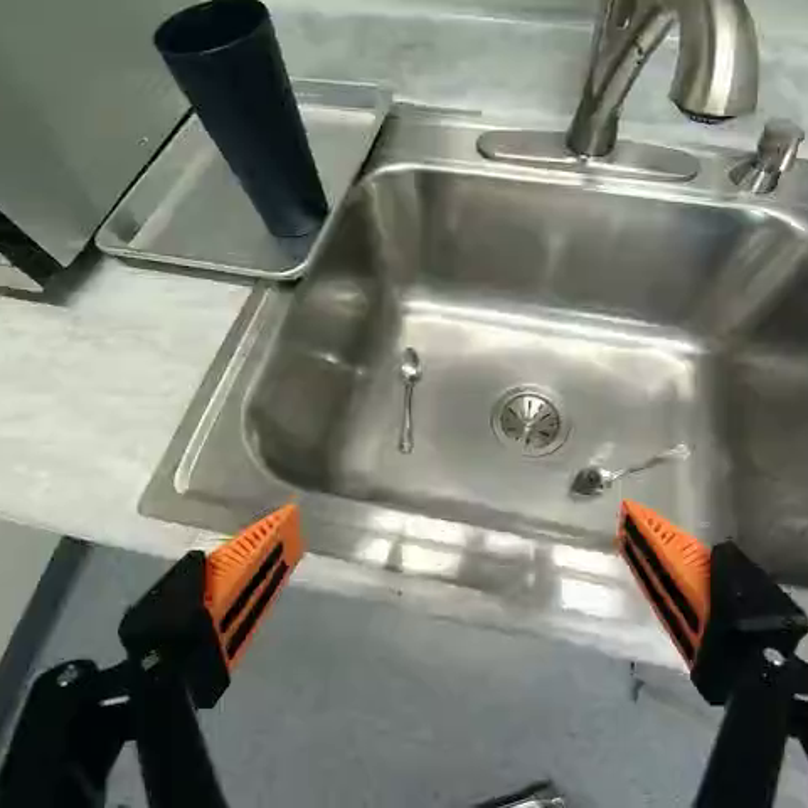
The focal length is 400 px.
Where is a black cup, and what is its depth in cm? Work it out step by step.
Pixel: (248, 127)
Edge pixels: (216, 144), (295, 100)
Apparent size = √((295 - 216)² + (144 - 100)²) = 90 px
True size ≈ 7.8 cm
Distance from the camera = focal length · true size / apparent size = 400 · 7.8 / 90 = 34.7 cm
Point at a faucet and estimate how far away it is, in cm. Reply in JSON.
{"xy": [618, 76], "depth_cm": 36.6}
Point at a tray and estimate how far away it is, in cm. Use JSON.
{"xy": [214, 192], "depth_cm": 47.1}
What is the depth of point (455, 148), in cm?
49.2
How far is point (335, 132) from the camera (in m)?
0.507
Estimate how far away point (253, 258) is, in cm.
42.5
